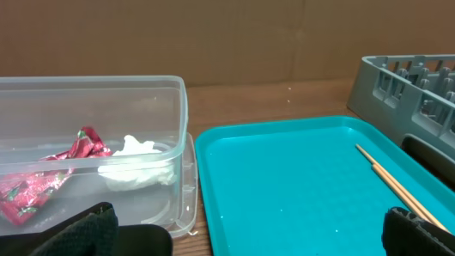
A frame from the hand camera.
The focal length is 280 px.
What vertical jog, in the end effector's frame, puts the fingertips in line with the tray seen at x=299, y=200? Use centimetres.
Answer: 16.4 cm down.
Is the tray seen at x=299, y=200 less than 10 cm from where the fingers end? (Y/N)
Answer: N.
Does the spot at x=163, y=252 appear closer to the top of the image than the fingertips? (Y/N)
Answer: N.
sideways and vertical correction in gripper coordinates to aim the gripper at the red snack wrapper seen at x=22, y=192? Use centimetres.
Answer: 21.5 cm left and 10.4 cm down.
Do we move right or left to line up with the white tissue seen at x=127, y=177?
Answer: Left.
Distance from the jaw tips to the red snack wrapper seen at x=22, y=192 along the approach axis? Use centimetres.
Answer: 13.2 cm.
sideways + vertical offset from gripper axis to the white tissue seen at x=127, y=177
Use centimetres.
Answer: 11.1 cm left and 8.5 cm down.
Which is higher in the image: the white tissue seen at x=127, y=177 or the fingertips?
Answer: The white tissue seen at x=127, y=177.
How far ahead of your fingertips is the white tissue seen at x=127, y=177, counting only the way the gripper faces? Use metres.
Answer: 0.131 m.
